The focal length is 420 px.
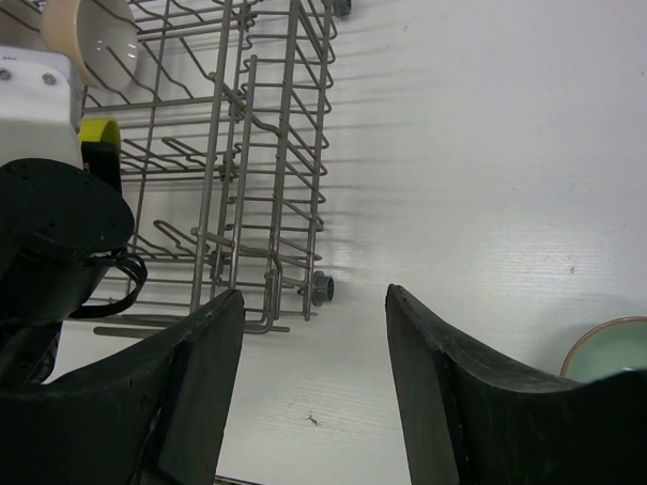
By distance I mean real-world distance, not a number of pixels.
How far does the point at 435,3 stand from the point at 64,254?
45.4 centimetres

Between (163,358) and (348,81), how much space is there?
443 millimetres

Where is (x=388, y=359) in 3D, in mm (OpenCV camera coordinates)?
(65, 116, 418)

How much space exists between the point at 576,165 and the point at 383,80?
21.5cm

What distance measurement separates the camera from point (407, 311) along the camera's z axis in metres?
0.115

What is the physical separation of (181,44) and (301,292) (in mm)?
347

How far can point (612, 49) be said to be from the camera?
40.2cm

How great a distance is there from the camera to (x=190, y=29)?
52.2 centimetres

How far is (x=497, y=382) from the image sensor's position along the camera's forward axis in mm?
67

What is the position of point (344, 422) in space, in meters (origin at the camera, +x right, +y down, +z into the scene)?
(0.021, 0.180, 0.421)

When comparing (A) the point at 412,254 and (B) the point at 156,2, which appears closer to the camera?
(A) the point at 412,254

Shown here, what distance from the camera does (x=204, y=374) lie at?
0.102m

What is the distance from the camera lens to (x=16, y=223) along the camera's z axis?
16.4 cm

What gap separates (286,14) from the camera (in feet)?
1.584

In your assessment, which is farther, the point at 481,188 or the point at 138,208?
the point at 138,208

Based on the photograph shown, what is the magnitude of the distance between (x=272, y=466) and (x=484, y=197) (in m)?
0.349

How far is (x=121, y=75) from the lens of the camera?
0.508 m

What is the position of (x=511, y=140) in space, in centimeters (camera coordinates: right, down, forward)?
(18.7, -10.2, 41.6)

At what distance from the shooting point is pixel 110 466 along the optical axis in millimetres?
62
